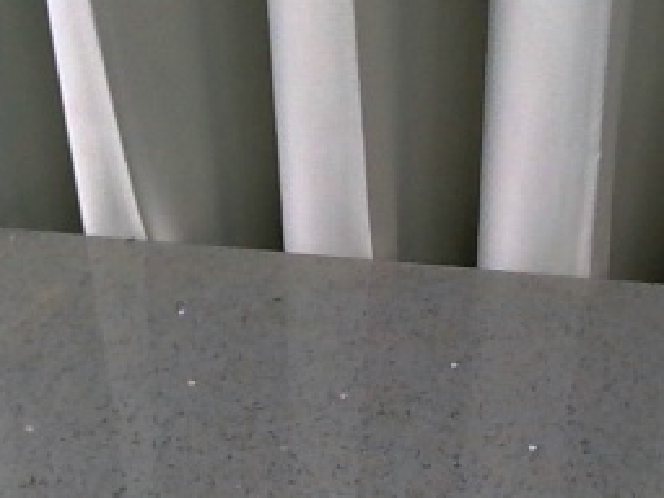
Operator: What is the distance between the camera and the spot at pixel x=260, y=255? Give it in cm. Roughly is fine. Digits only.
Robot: 69
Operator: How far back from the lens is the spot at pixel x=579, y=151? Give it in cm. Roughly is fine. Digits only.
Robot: 61
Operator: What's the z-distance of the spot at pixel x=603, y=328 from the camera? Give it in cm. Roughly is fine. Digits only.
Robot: 60
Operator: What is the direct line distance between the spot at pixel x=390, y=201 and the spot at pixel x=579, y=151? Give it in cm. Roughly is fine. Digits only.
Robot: 13
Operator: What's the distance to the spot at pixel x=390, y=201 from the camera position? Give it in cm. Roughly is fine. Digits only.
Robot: 67
